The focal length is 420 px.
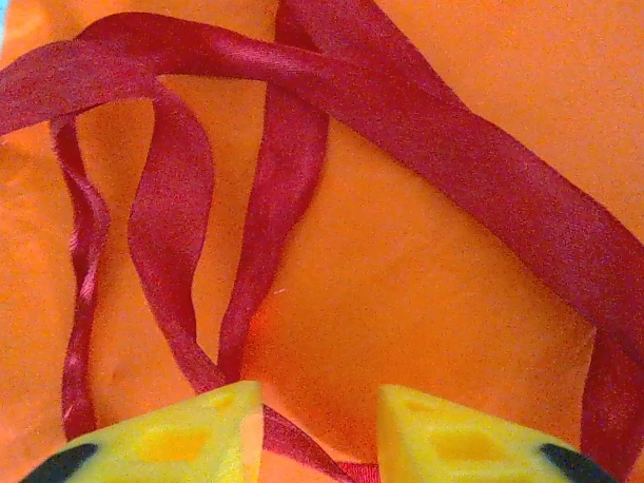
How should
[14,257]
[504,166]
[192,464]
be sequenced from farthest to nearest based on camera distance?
1. [14,257]
2. [504,166]
3. [192,464]

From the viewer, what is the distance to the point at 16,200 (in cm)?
11.7

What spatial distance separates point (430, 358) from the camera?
0.361 feet

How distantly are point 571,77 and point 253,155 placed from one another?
83 mm

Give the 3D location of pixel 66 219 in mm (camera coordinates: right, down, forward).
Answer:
(-74, -6, 119)

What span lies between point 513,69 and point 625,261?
5.2cm

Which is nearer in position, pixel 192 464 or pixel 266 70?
pixel 192 464

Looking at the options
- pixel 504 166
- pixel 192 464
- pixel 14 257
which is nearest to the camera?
pixel 192 464

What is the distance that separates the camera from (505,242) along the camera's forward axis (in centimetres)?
10.3

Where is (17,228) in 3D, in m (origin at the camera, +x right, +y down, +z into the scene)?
(-0.088, -0.004, 0.118)

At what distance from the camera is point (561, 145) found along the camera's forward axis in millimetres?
101

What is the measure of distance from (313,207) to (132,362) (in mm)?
72

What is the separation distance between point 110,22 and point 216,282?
7.2cm

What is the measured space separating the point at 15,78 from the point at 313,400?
0.112 metres

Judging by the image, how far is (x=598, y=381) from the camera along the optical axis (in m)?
0.101

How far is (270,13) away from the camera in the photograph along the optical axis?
0.113 meters

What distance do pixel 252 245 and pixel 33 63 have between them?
0.069 metres

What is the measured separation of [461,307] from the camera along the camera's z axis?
10.8 centimetres

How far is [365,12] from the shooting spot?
0.106 m

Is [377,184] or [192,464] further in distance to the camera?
[377,184]

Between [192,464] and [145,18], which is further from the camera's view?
[145,18]

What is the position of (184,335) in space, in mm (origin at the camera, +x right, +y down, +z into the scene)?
(-38, 26, 114)

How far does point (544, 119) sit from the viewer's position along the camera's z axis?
0.102 metres
